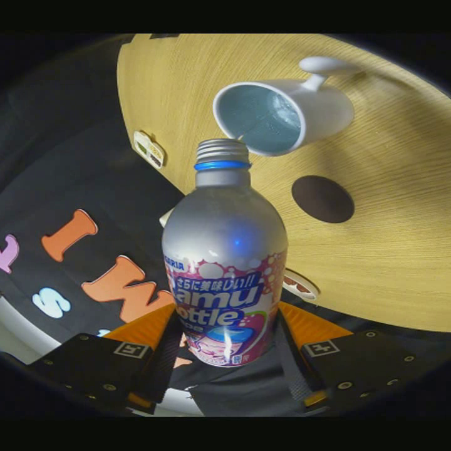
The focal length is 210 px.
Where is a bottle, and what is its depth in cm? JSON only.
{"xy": [225, 237], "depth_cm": 8.2}
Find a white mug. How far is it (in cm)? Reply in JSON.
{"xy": [278, 113], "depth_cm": 15.2}
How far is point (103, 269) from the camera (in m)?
0.597
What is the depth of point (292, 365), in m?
0.074
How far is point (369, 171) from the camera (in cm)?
15.2
